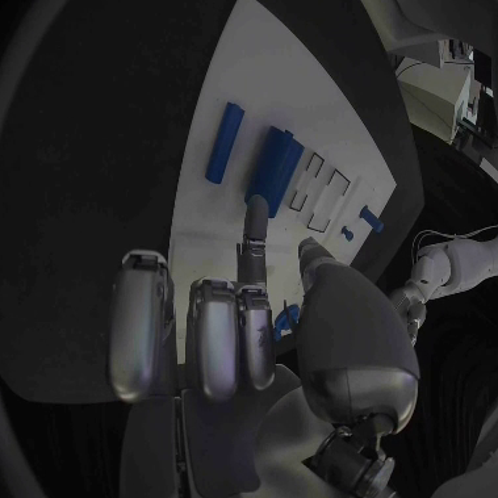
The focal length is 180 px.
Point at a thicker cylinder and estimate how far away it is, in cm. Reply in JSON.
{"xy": [276, 162], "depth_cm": 13.2}
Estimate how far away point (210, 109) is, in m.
0.109
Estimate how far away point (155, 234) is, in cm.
14.0
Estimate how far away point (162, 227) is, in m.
0.141
